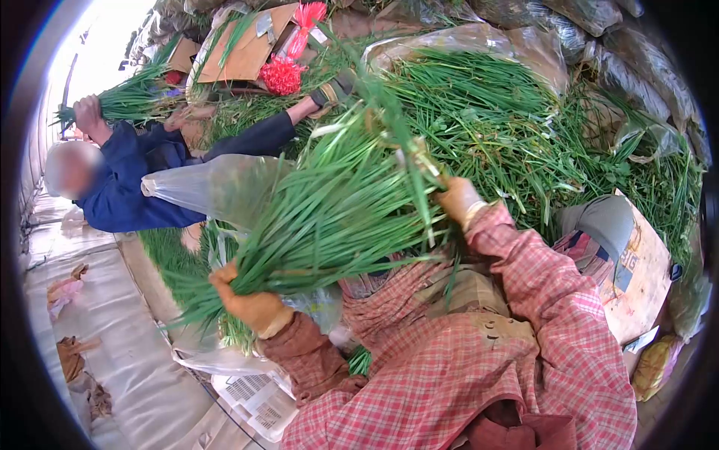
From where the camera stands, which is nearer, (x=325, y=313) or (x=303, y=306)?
(x=303, y=306)

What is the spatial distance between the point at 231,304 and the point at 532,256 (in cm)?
40.1

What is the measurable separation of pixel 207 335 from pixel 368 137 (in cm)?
65.9

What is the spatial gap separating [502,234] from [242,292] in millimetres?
369

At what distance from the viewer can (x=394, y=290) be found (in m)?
0.361

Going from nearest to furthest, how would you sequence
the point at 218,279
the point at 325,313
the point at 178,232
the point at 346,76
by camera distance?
1. the point at 218,279
2. the point at 325,313
3. the point at 346,76
4. the point at 178,232

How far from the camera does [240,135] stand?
0.559 metres

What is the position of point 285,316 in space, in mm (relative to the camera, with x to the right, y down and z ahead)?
(-109, 121, 277)

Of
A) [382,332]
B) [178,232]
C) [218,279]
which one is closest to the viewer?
[218,279]

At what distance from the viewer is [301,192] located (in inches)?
12.15

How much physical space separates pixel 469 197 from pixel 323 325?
0.559m

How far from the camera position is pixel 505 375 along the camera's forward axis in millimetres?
152

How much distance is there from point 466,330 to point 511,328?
56mm

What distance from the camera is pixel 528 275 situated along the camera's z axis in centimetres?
24.4

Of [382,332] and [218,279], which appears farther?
[382,332]

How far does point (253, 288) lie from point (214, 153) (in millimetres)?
500

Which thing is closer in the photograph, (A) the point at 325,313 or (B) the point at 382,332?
(B) the point at 382,332

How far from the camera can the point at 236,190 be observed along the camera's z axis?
442 millimetres

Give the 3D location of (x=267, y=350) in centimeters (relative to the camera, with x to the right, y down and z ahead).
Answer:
(-13.5, 16.8, 25.5)

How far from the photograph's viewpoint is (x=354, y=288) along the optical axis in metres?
0.375

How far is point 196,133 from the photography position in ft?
3.699

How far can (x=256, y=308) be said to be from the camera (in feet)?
0.870

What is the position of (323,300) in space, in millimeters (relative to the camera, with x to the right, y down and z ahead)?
(-124, 209, 617)
